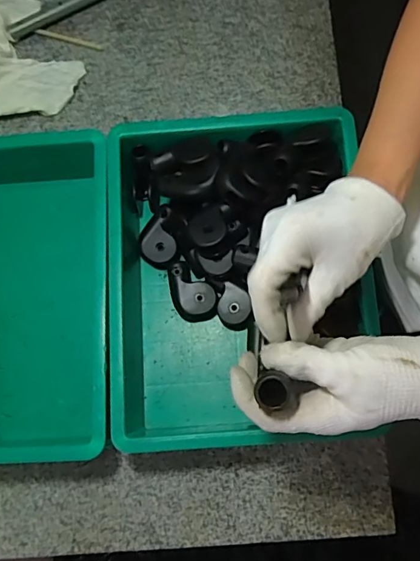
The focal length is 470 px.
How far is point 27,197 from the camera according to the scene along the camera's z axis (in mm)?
588

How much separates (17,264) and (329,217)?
0.406 meters

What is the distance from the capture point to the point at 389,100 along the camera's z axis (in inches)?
13.62

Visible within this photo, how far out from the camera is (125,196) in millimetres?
542

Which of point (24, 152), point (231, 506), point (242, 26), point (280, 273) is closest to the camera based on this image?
point (280, 273)

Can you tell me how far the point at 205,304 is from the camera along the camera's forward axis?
20.41 inches

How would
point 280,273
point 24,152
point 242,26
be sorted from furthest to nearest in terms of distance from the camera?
point 242,26
point 24,152
point 280,273

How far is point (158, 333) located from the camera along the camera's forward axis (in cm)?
53.7

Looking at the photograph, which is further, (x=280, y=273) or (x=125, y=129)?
(x=125, y=129)

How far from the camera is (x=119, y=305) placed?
18.52 inches

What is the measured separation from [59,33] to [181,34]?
16.0 cm

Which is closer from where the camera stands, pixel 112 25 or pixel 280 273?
pixel 280 273

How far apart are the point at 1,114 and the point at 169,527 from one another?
0.523 m

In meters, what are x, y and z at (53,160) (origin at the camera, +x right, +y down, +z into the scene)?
(-0.174, -0.132, 0.546)

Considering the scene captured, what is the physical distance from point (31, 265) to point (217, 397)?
26.7 cm

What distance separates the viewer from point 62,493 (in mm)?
500

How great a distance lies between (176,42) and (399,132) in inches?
15.47

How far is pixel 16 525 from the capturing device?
1.627 ft

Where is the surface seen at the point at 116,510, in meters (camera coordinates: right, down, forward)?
(-0.099, 0.246, 0.492)

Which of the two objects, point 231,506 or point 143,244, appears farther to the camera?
point 143,244

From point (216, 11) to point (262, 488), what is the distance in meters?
0.589

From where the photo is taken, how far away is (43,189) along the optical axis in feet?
1.931

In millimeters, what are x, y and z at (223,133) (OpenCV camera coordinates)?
(16, -158, 521)
